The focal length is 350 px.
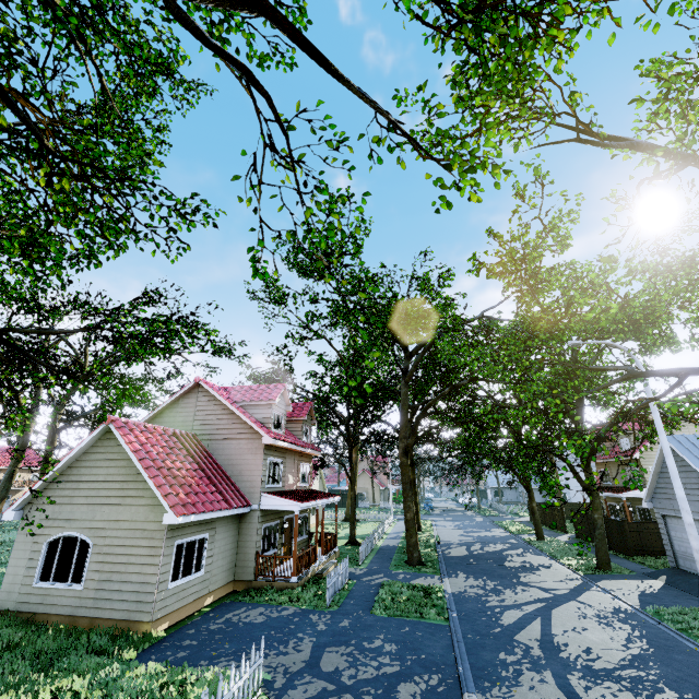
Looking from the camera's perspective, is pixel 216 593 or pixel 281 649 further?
pixel 216 593

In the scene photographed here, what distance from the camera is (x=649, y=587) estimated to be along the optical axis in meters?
15.9

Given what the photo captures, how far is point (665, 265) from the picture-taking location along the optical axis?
9477 mm

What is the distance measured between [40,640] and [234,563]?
6802 millimetres

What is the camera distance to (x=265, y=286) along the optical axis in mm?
41188

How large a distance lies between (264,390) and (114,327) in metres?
9.53

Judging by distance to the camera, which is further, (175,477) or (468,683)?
(175,477)

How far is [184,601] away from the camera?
1205 cm

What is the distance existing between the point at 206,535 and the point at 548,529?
114 feet

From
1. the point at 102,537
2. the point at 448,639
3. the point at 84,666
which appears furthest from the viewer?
the point at 102,537

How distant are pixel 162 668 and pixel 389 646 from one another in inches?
237

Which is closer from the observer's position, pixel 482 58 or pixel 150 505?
pixel 482 58

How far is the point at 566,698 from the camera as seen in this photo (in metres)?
7.89

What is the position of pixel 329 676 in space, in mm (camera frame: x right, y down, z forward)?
(-494, 7992, 8539)

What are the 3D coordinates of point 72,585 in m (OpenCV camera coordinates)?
(-9.07, 7.75, 11.45)

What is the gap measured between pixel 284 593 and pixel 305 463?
8807 mm

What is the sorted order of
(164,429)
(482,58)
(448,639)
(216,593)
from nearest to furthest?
(482,58) → (448,639) → (216,593) → (164,429)

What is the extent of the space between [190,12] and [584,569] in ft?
89.6

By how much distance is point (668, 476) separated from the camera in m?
17.6

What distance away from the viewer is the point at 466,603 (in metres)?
14.1

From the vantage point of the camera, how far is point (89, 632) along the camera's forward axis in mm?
10523

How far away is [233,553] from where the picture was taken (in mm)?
15297

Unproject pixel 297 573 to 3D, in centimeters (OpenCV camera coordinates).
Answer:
(-228, 985, 1534)
